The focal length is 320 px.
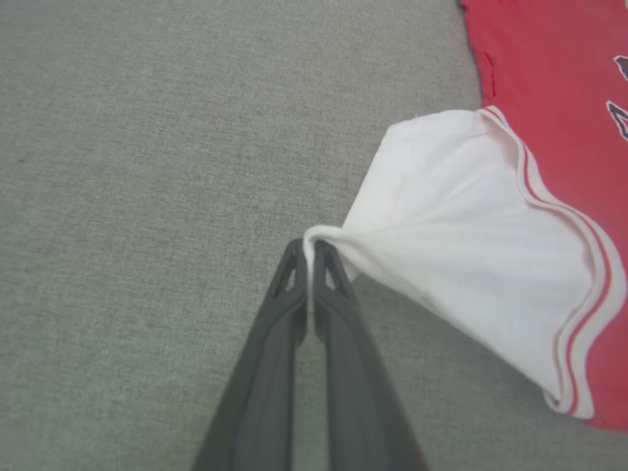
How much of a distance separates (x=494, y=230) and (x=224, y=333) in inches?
5.04

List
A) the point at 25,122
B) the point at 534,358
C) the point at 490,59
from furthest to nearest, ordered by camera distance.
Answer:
the point at 490,59, the point at 25,122, the point at 534,358

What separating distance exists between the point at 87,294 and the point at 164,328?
3.6 centimetres

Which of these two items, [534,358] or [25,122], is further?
[25,122]

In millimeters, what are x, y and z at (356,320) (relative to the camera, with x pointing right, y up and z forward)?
(10, -20, 76)

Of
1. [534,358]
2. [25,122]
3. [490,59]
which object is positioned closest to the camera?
[534,358]

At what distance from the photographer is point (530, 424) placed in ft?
0.426

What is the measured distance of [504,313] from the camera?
0.450ft

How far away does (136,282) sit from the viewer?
0.451 ft

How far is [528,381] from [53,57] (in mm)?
307

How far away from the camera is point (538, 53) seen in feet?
0.728

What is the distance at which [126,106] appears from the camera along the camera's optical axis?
17.2 centimetres

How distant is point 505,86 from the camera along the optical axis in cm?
20.2

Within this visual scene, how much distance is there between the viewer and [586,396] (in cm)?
13.1

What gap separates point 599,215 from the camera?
16.6 centimetres

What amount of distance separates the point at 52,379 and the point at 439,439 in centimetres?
15.2

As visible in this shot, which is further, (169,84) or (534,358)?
(169,84)

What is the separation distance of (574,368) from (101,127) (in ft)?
0.830

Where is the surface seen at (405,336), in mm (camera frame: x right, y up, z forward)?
(39, -43, 138)

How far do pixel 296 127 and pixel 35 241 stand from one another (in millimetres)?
132

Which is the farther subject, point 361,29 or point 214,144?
point 361,29

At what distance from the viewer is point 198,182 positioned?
156 mm

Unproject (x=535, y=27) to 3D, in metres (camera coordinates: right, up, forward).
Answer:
(0.174, 0.164, 0.236)
